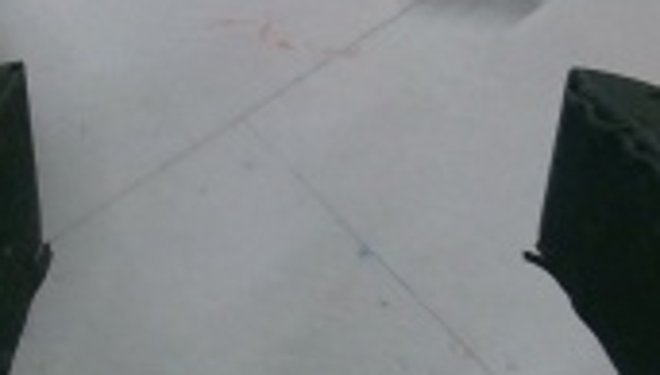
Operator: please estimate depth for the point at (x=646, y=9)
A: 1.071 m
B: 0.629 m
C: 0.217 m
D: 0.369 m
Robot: C
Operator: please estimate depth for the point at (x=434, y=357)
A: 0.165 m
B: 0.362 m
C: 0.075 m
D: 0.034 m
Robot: A
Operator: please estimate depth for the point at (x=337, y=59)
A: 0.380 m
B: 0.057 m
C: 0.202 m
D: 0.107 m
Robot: C
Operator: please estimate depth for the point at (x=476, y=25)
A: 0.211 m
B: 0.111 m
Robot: A
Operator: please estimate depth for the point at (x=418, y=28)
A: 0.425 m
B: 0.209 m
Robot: B
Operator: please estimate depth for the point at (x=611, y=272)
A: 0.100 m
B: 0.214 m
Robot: A
